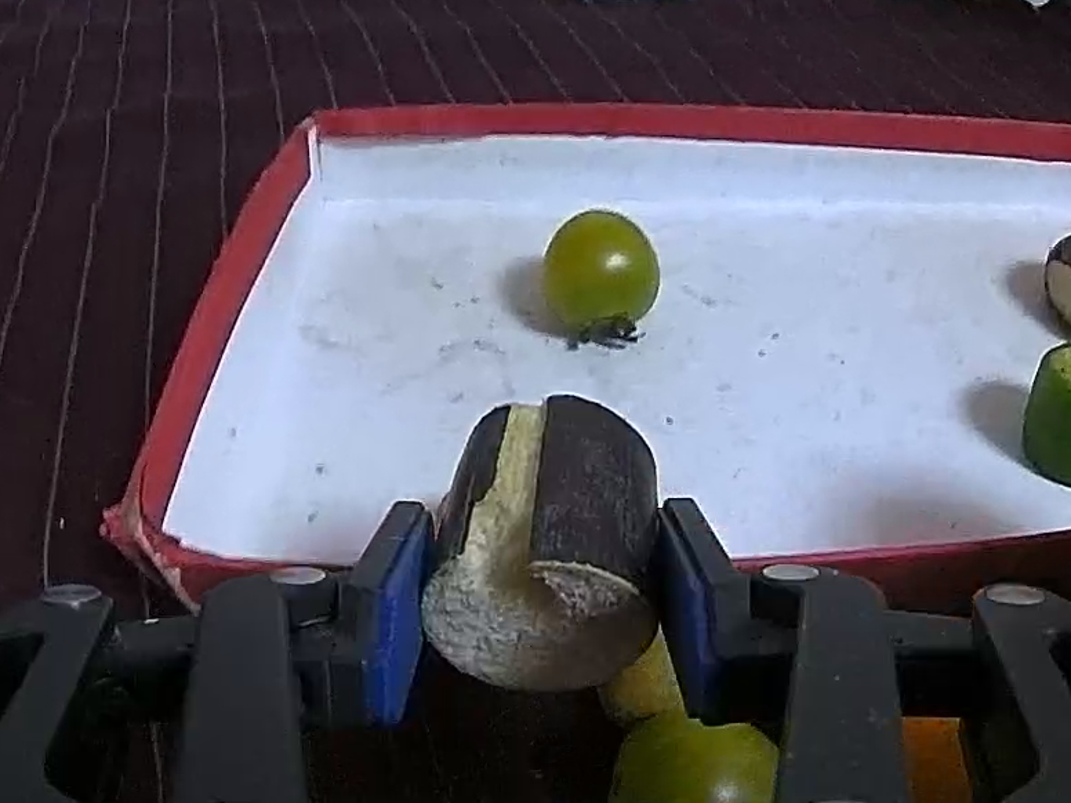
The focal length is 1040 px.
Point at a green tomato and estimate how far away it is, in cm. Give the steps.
Location: (602, 266)
Endpoints: (596, 342), (605, 210)
Size in pixels = √((605 − 596)² + (342 − 210)²) = 132 px
True size ≈ 3.7 cm
Depth = focal length × true size ÷ size in pixels = 1040 × 3.7 ÷ 132 = 29.2 cm
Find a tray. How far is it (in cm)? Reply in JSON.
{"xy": [222, 356], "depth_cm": 25.8}
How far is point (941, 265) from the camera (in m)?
0.330
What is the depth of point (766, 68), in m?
0.472
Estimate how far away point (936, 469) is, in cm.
25.3
